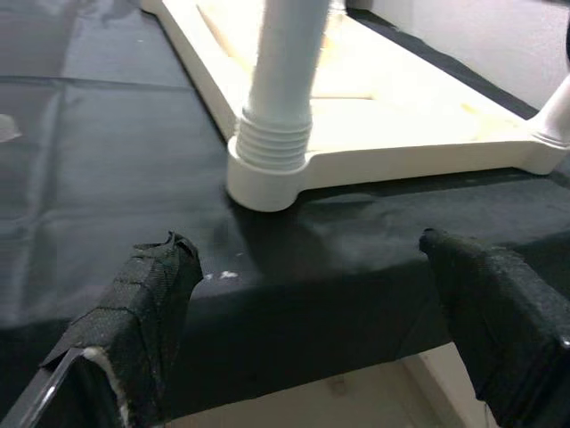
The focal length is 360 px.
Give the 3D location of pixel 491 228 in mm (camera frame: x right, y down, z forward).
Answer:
(162, 9, 293)

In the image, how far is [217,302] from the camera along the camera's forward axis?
19.4 centimetres

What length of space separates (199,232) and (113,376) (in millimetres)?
162

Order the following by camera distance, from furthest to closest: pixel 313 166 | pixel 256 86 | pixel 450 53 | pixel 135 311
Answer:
pixel 450 53, pixel 313 166, pixel 256 86, pixel 135 311

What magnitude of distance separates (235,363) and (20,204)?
0.505 ft

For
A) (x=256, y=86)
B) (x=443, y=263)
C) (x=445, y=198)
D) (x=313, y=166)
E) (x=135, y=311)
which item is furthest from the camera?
(x=445, y=198)

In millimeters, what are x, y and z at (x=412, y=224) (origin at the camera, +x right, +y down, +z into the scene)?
(92, 6, 274)

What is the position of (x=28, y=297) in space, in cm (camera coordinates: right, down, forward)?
(-12.0, 3.7, 16.8)

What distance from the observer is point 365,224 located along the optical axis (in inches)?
10.33

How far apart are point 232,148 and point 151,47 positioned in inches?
10.44

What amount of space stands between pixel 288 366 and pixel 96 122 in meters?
0.231

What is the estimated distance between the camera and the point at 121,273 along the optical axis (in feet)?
0.251

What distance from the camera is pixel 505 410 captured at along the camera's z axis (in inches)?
2.74

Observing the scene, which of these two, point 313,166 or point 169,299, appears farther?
point 313,166

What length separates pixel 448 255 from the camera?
0.093m

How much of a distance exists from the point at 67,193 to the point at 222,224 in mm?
95

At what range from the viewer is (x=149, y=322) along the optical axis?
7.1 cm

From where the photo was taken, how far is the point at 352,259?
23.5cm

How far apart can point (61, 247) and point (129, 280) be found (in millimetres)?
146

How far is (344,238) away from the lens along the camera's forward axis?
24.7 centimetres

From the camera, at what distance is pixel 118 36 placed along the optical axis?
1.354 ft

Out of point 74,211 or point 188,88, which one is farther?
point 188,88

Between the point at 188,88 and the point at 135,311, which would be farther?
the point at 188,88
